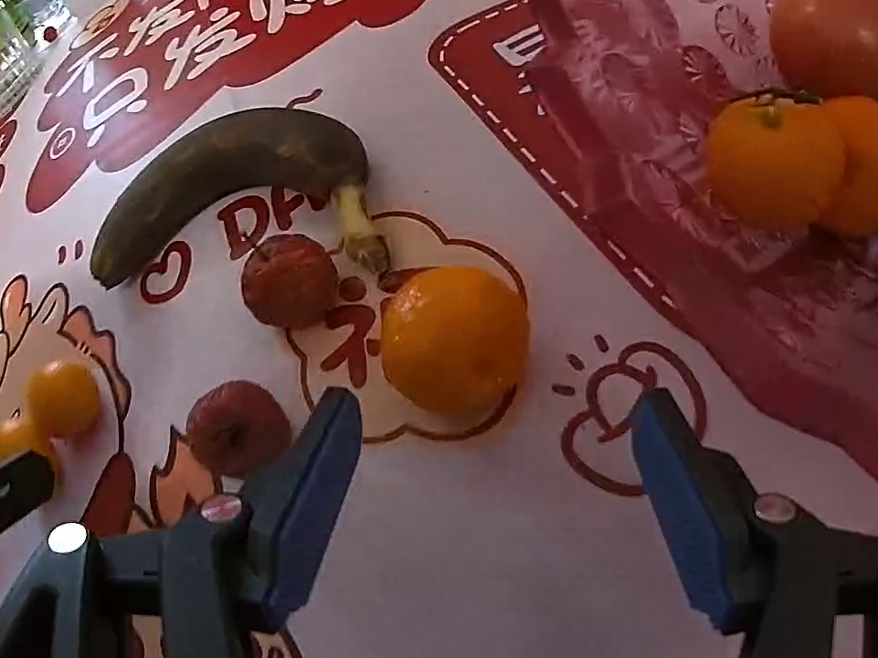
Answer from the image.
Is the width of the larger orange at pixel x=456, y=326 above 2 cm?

yep

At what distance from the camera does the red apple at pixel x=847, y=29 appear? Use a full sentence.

The estimated depth of the red apple at pixel x=847, y=29 from the camera is 14.8 cm.

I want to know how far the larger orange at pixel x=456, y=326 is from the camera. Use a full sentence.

The distance between the lens and the larger orange at pixel x=456, y=326 is 13.8 cm.

